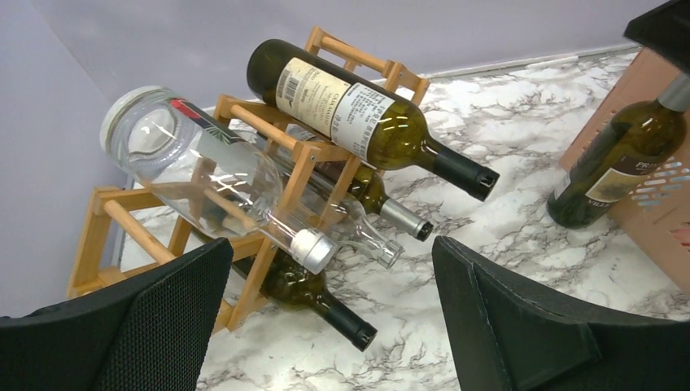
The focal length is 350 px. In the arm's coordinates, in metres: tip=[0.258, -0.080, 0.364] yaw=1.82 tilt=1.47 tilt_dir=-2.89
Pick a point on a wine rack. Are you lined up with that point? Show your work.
Wine rack: pixel (113, 201)
Spot straight below the gripper: (347, 373)
Offset right in the image ~ -0.206 m
Offset up in the image ~ 0.109 m
Image right, in the arm's axes = (cos(yaw), sin(yaw)) = (cos(1.82), sin(1.82)) = (-0.247, 0.969)
Image up, in the arm's axes = (-sin(yaw), cos(yaw)) = (-0.969, -0.247)
Move = offset right * image right + offset up * image up = -0.206 * (-0.247, 0.969) + 0.109 * (-0.969, -0.247) = (-0.055, -0.227) m
New position = tip + move = (0.258, -0.080) + (-0.055, -0.227) = (0.203, -0.307) m
Length of the move = sqrt((-0.055)**2 + (-0.227)**2) = 0.234 m
Lined up (within 0.02 m)? 0.234 >= 0.02, so no
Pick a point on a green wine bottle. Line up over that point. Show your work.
Green wine bottle: pixel (293, 288)
Spot straight below the gripper: (347, 373)
Offset right in the image ~ -0.059 m
Offset up in the image ~ 0.076 m
Image right, in the arm's axes = (cos(yaw), sin(yaw)) = (cos(1.82), sin(1.82)) = (-0.247, 0.969)
Image up, in the arm's axes = (-sin(yaw), cos(yaw)) = (-0.969, -0.247)
Move = offset right * image right + offset up * image up = -0.059 * (-0.247, 0.969) + 0.076 * (-0.969, -0.247) = (-0.059, -0.076) m
New position = tip + move = (0.258, -0.080) + (-0.059, -0.076) = (0.199, -0.156) m
Length of the move = sqrt((-0.059)**2 + (-0.076)**2) = 0.096 m
Lined up to begin with (within 0.02 m)? 0.096 >= 0.02, so no
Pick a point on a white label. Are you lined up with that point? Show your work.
White label: pixel (365, 103)
Spot straight below the gripper: (347, 373)
Offset right in the image ~ 0.024 m
Offset up in the image ~ 0.195 m
Image right, in the arm's axes = (cos(yaw), sin(yaw)) = (cos(1.82), sin(1.82)) = (-0.247, 0.969)
Image up, in the arm's axes = (-sin(yaw), cos(yaw)) = (-0.969, -0.247)
Move = offset right * image right + offset up * image up = 0.024 * (-0.247, 0.969) + 0.195 * (-0.969, -0.247) = (-0.195, -0.025) m
New position = tip + move = (0.258, -0.080) + (-0.195, -0.025) = (0.063, -0.105) m
Length of the move = sqrt((-0.195)**2 + (-0.025)**2) = 0.197 m
Lined up (within 0.02 m)? 0.197 >= 0.02, so no
